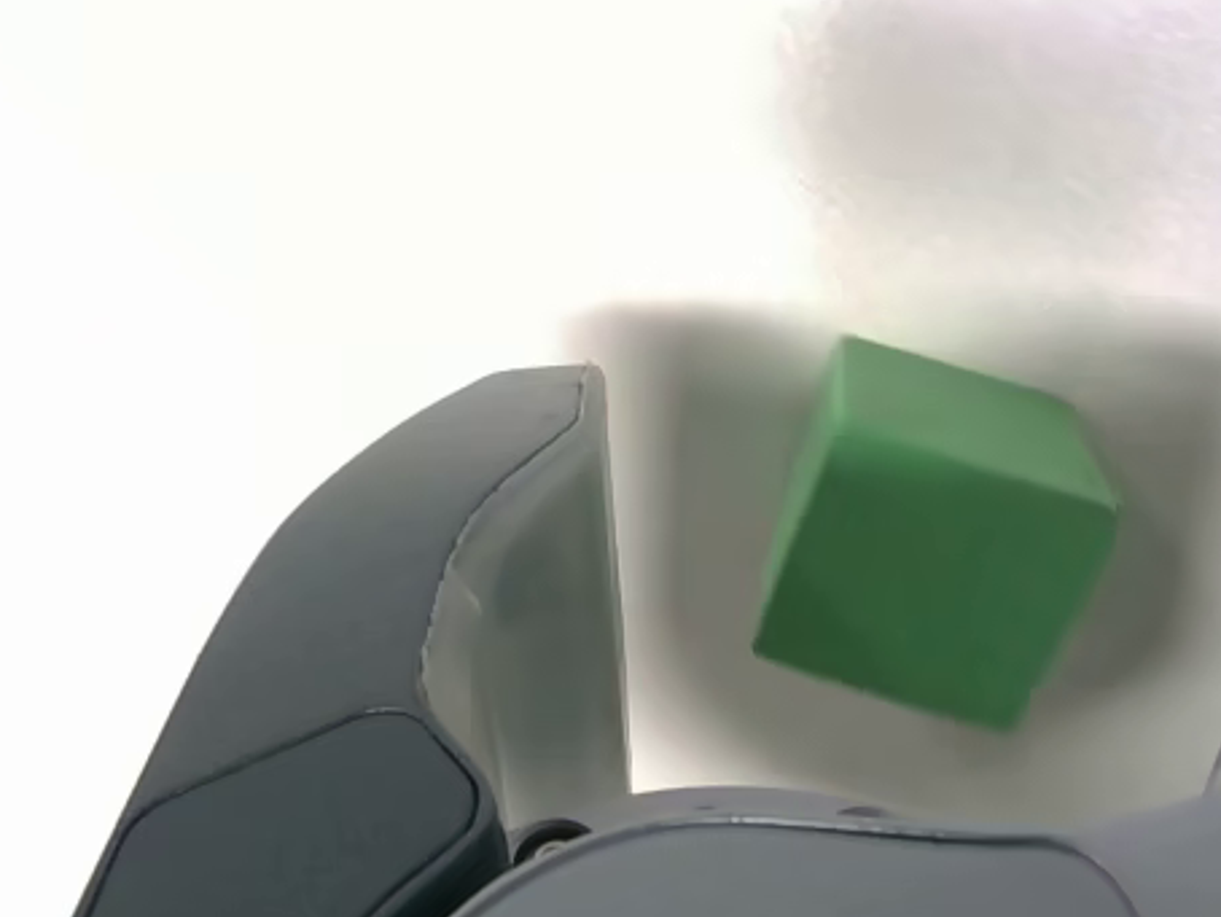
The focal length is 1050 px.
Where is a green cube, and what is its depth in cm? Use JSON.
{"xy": [931, 536], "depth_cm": 14.4}
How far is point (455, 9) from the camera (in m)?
0.165
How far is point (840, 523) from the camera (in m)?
0.147
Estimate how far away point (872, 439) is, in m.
0.141
